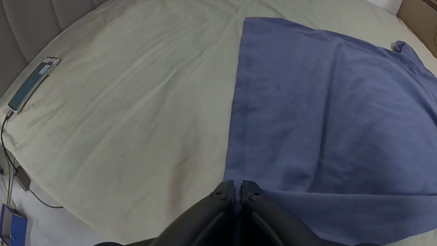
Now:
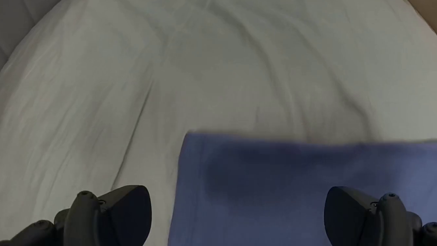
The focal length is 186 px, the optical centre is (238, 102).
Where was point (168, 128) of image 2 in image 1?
[242, 32]
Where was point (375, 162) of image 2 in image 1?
[343, 61]
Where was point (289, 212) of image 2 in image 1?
[296, 59]
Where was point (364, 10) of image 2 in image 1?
[354, 17]
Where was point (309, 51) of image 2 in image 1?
[310, 24]
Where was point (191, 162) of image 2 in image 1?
[253, 40]
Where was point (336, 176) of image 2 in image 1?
[320, 57]
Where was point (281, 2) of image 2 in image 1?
[298, 5]
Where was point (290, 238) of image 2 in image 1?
[298, 67]
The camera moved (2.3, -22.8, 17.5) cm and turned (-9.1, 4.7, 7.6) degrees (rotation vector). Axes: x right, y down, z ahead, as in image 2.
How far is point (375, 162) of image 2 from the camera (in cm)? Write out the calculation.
In image 1: (343, 61)
Lens distortion: too large to triangulate
Depth by eye ≈ 15.9 cm
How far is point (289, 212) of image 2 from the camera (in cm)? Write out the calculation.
In image 1: (296, 59)
Lens distortion: too large to triangulate
Depth by eye ≈ 13.2 cm
